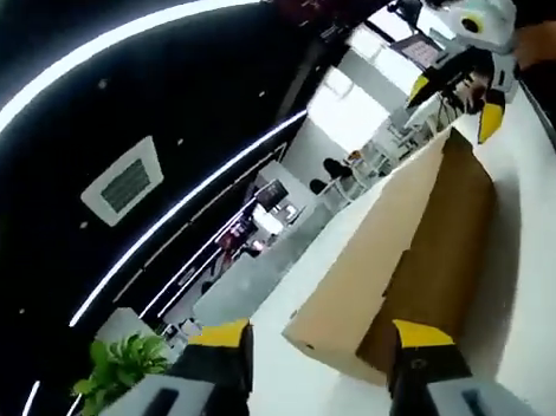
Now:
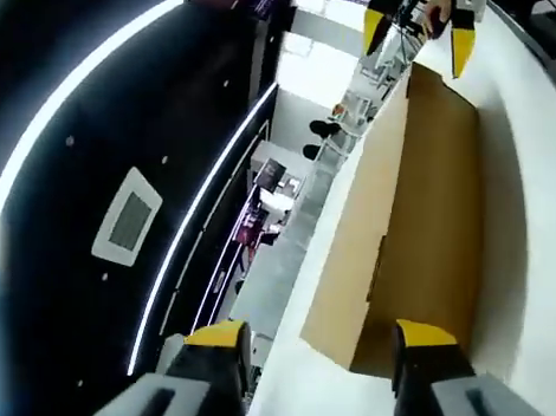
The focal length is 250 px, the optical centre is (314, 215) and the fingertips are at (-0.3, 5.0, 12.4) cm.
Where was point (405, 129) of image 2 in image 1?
[436, 177]
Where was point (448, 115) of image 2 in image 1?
[472, 179]
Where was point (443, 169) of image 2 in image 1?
[458, 221]
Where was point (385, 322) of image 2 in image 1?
[380, 328]
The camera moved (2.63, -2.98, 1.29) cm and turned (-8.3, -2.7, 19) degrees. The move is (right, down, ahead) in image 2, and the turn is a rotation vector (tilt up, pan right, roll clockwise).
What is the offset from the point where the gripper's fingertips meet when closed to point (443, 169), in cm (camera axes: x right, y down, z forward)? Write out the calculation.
Same point in image 1: (458, 221)
Lens distortion: large, but it mostly cancels out here
With the camera's turn undone = (458, 221) rotated by (8.3, 2.7, -19) degrees = (465, 133)
Disparity in y = 133 - 169 = -36 px
Pixels from centre = 133 - 215 = -82 px
Depth = (focal length * move down - pixels from centre * move ahead) / disparity = (250 * (-2.98) - (-82) * 1.29) / (-36) = (-745 - (-105.78)) / (-36) = -639.22 / (-36) = 17.8 cm
Right of the camera: about 10.2 cm
Down from the camera: about -3.7 cm
Offset = (right, down, depth) - fingertips = (10.2, -3.7, 17.8) - (-0.3, 5.0, 12.4) = (10.5, -8.7, 5.4) cm
Would closing now pinch that exact spot? no
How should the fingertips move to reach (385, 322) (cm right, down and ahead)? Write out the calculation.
Same point in image 1: (380, 328)
Lens distortion: large, but it mostly cancels out here
With the camera's turn undone = (380, 328) rotated by (8.3, 2.7, -19) degrees = (416, 261)
Disparity in y = 261 - 322 = -61 px
Pixels from centre = 261 - 215 = 46 px
Depth = (focal length * move down - pixels from centre * move ahead) / disparity = (250 * (-2.98) - 46 * 1.29) / (-61) = (-745 - 59.34) / (-61) = -804.34 / (-61) = 13.2 cm
Right of the camera: about 4.1 cm
Down from the camera: about 6.3 cm
Offset = (right, down, depth) - fingertips = (4.1, 6.3, 13.2) - (-0.3, 5.0, 12.4) = (4.4, 1.3, 0.8) cm
Would closing now pinch that exact spot? maybe
